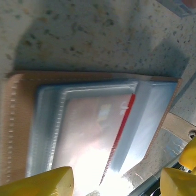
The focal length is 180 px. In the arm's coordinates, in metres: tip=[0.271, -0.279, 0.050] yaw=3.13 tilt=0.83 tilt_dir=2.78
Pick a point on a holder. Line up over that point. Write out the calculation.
Holder: pixel (12, 124)
Where the gripper would land: (84, 147)
Gap right in the image ≈ -0.027 m
Gap up in the image ≈ 0.032 m
Image right, in the arm's axes = (cos(yaw), sin(yaw)) = (cos(3.13), sin(3.13)) = (-1.000, 0.012)
Image up, in the arm's axes = (-sin(yaw), cos(yaw)) = (-0.012, -1.000)
Move = gap right × image right + gap up × image up = -0.027 × (-1.000, 0.012) + 0.032 × (-0.012, -1.000) = (0.027, -0.032) m
Target = tip + move = (0.271, -0.279) + (0.027, -0.032) = (0.298, -0.311) m
Distance to move = √(0.027² + (-0.032)²) = 0.042 m
Lined up before moving (within 0.02 m)? 0.042 ≥ 0.02, so no
